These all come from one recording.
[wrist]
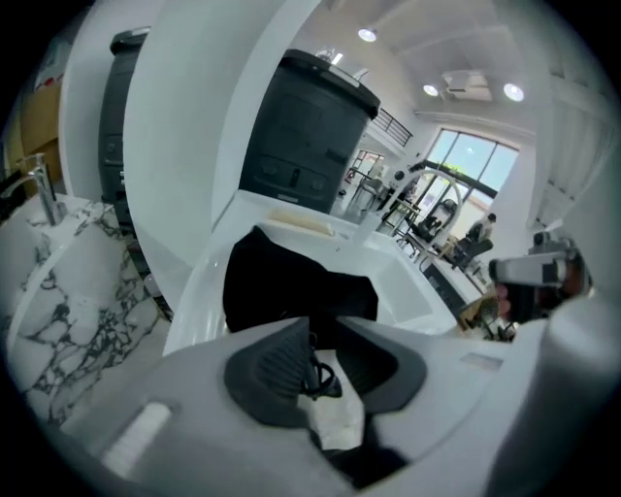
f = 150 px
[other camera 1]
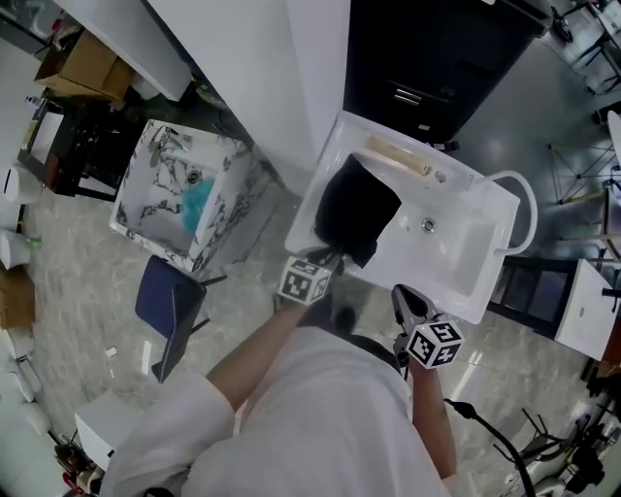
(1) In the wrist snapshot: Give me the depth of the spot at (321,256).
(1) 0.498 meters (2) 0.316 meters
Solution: (1) 0.498 meters
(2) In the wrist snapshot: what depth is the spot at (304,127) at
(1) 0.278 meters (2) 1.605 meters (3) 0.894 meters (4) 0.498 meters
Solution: (4) 0.498 meters
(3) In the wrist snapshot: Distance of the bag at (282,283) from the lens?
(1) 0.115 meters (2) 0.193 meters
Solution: (2) 0.193 meters
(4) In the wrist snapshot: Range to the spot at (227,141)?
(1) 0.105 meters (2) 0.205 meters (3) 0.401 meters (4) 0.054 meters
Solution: (2) 0.205 meters
